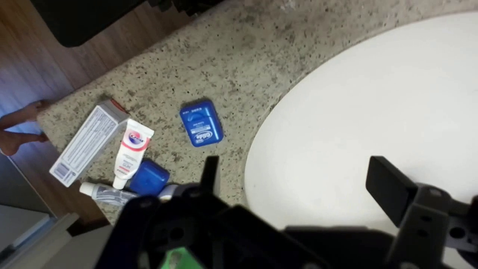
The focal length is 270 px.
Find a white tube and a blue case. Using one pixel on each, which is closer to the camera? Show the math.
White tube: pixel (138, 133), depth ≈ 36.4 cm
Blue case: pixel (198, 114), depth ≈ 32.9 cm
Depths: 32.9 < 36.4
Closer: blue case
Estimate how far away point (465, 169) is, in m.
0.352
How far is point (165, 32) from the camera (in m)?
1.236
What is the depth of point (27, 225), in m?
1.737
